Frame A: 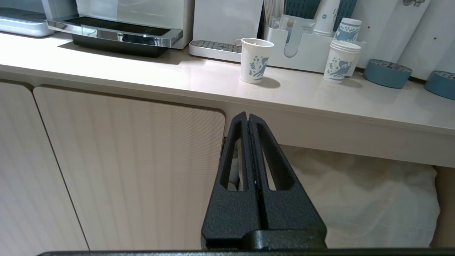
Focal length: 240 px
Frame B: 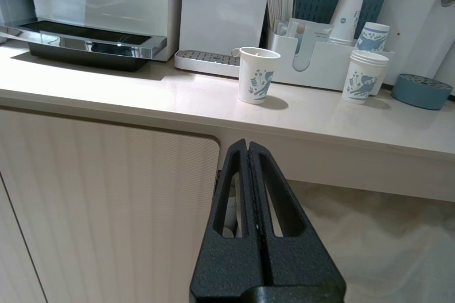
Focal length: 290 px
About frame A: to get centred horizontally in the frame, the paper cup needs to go left.
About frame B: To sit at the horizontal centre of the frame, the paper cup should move left.
